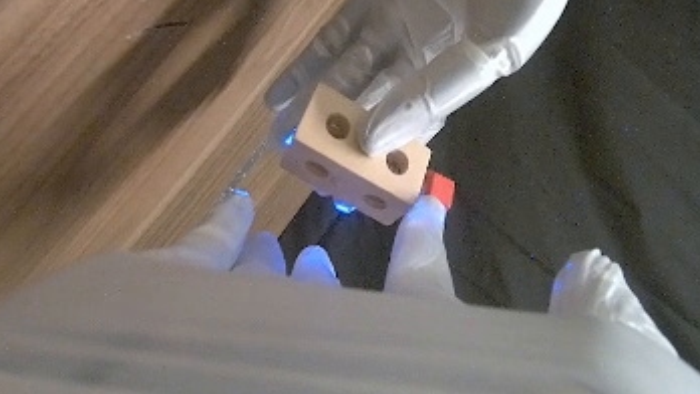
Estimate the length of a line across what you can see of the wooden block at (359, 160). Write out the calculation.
Real size ≈ 6.0 cm
Endpoints: (300, 125), (419, 196)
Size in the image = √((419 - 300)² + (196 - 125)²) = 139 px
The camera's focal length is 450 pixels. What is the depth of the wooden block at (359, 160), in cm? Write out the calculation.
Depth = focal length × real size / size in the image = 450 × 6.0 / 139 = 19.4 cm
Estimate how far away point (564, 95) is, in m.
0.783
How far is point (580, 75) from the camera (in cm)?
79.5
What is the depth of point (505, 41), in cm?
19.8
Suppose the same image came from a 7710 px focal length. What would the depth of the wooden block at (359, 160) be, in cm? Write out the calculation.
Depth = focal length × real size / size in the image = 7710 × 6.0 / 139 = 332.8 cm
